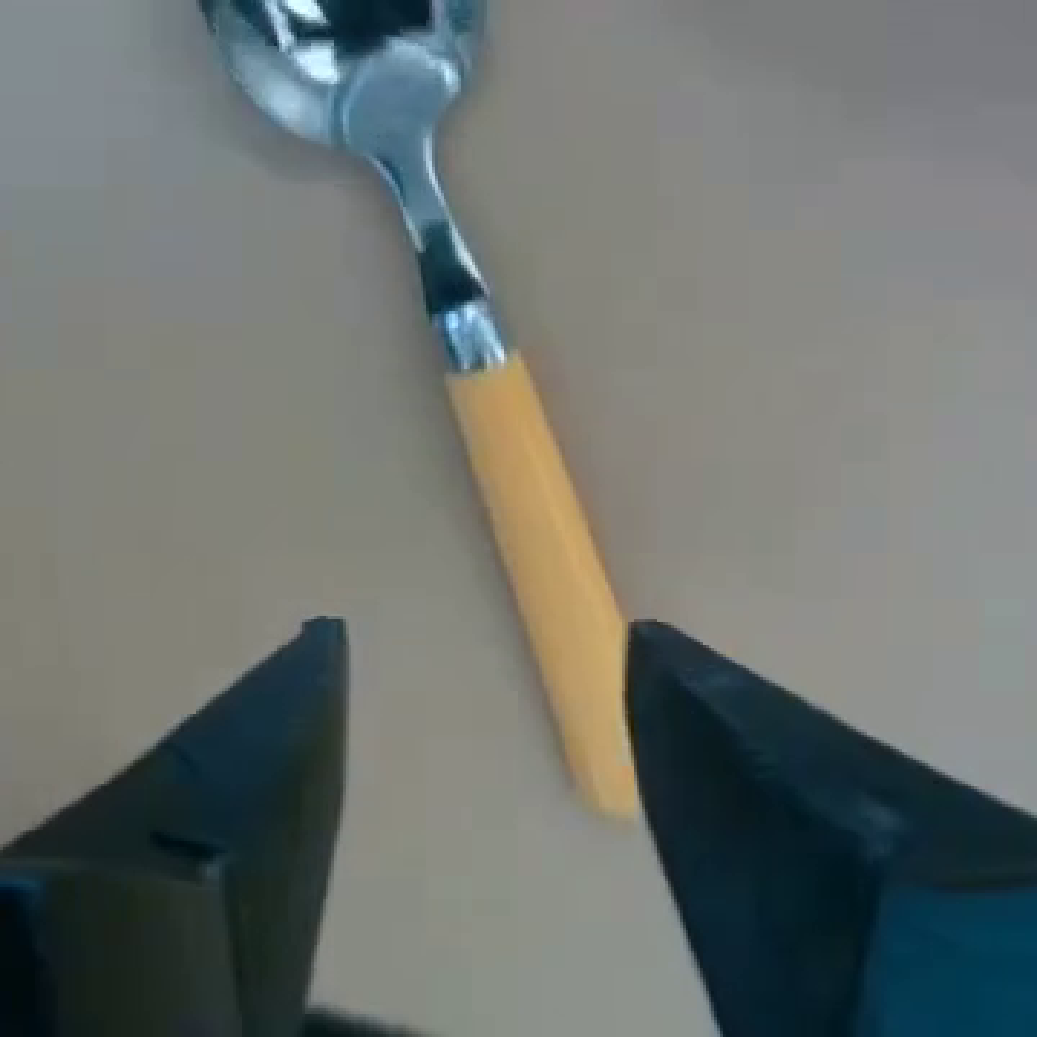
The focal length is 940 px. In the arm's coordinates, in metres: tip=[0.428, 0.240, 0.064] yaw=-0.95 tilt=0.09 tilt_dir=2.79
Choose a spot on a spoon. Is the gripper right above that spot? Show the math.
Spoon: at (470, 375)
Going straight down, the gripper lands at: (505, 476)
Gap right in the picture: about -0.007 m
Gap up in the picture: about 0.018 m
Picture right, in the arm's axes = (cos(yaw), sin(yaw)) = (cos(-0.95), sin(-0.95)) = (0.582, -0.813)
Picture up, in the arm's axes = (-sin(yaw), cos(yaw)) = (0.813, 0.582)
Move = gap right * picture right + gap up * picture up = -0.007 * (0.582, -0.813) + 0.018 * (0.813, 0.582) = (0.011, 0.016) m
Target = tip + move = (0.428, 0.240) + (0.011, 0.016) = (0.439, 0.256) m
Length of the move = sqrt(0.011^2 + 0.016^2) = 0.019 m
Lined up (within 0.02 m)? 0.019 < 0.02, so yes
